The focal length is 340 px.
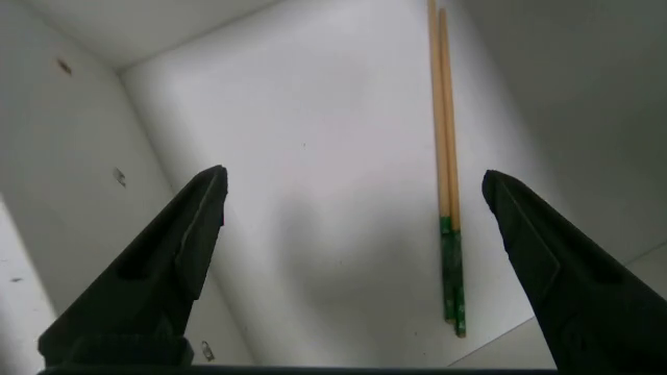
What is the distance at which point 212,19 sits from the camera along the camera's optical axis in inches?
9.26

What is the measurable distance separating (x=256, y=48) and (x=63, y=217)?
0.18m

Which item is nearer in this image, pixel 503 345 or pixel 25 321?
pixel 25 321

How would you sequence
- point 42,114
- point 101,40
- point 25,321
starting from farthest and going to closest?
point 101,40 > point 42,114 > point 25,321

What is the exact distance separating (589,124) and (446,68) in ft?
0.39

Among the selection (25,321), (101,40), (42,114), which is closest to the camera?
(25,321)

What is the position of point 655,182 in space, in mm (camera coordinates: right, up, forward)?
(244, 2, 254)

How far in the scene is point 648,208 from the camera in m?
0.25

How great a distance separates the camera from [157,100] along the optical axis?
24.9 cm

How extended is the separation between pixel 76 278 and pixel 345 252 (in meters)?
0.16

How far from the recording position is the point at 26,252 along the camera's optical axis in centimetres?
10.2

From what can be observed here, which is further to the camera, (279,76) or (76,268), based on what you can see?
(279,76)

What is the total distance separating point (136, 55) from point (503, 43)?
272mm

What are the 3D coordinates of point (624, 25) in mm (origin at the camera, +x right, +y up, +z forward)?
(230, 126, 265)

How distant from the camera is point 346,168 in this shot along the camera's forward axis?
0.25 m

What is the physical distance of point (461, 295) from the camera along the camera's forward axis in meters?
0.24

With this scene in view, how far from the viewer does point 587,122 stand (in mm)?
258

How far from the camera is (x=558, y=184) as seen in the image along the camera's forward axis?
9.91 inches

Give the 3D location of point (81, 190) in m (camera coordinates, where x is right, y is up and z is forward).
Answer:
(-0.104, -0.002, 0.142)

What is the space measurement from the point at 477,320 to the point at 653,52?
9.78 inches

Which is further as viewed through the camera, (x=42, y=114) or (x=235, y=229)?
(x=235, y=229)

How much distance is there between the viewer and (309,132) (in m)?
0.25

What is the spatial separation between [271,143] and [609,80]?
0.865ft
